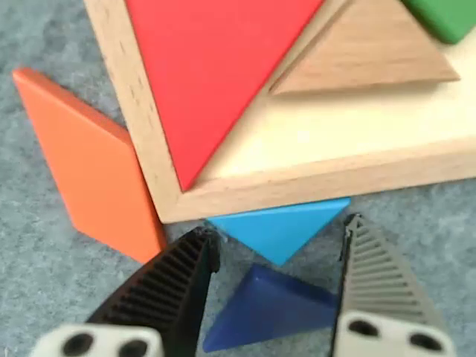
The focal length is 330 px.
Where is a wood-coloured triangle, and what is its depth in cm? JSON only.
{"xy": [368, 55], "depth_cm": 8.5}
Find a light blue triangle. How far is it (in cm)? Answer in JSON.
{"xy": [279, 227], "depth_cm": 11.0}
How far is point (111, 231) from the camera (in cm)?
10.9
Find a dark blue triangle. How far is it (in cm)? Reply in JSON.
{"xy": [271, 304], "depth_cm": 12.5}
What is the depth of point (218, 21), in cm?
8.0
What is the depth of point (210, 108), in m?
0.089
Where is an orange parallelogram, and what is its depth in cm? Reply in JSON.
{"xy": [85, 160], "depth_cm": 9.7}
